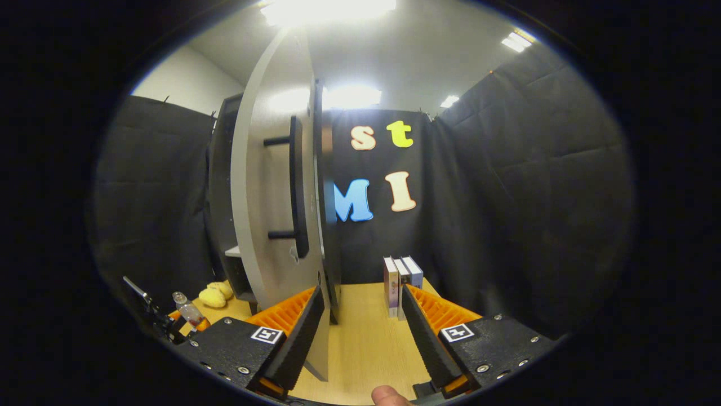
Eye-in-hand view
**Question:** Okay, the spot at [319, 107] versus the spot at [409, 211]: which one's closer to the camera?
**Answer:** the spot at [319, 107]

**Question:** Range to the spot at [366, 73] (cm)? No need to be exact.
**Answer:** 173 cm

**Question:** Need the closer of the spot at [375, 335] and the spot at [432, 94] to the camera.
**Answer:** the spot at [375, 335]

**Question:** Given 30 cm, is the spot at [314, 136] nearer the camera than that? True or false?
**Answer:** false

**Question:** Estimate the distance between the camera and the spot at [361, 135]. In cm, please. No need to be exact.
**Answer:** 115 cm

**Question:** Please compute the straight-line distance between the spot at [314, 136] and the spot at [319, 107]. In cm, please. No need to be exact.
**Answer:** 10 cm

**Question:** distance from the spot at [361, 135] to the spot at [375, 335] (cm)? No need to be exact.
**Answer:** 124 cm

